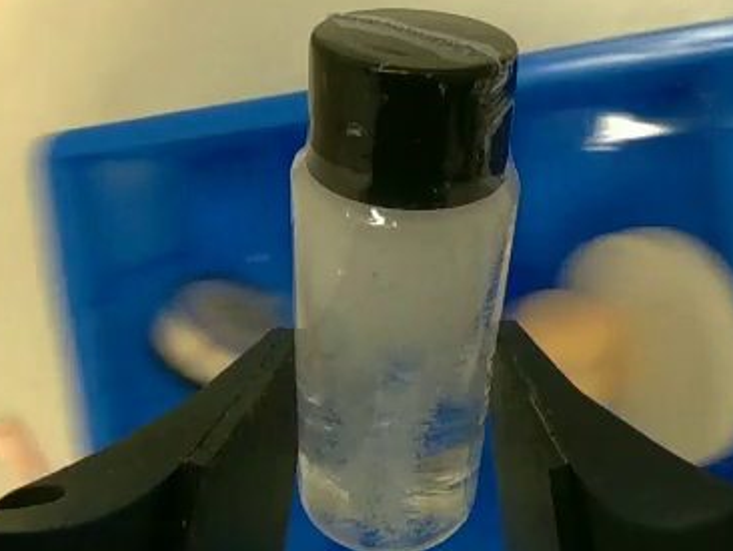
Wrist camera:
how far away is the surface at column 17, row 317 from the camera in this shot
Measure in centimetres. The depth is 44.5 cm.
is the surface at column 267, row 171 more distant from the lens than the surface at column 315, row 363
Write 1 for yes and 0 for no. 1
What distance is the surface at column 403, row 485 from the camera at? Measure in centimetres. Maybe 12.8 cm.
